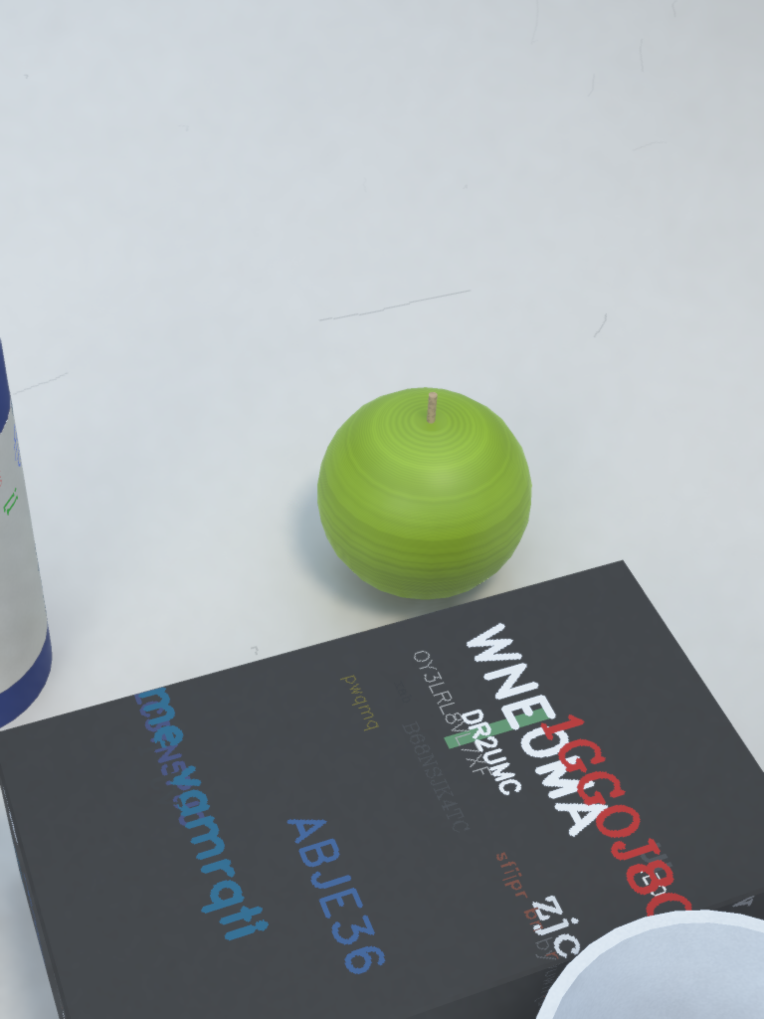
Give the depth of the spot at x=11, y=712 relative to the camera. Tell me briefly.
It's about 0.46 metres away.
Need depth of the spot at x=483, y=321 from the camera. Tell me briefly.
The spot at x=483, y=321 sits about 0.60 metres away.
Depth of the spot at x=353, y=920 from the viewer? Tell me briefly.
Looks like 0.36 metres.
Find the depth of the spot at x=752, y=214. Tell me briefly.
The camera is 0.66 metres from the spot at x=752, y=214.
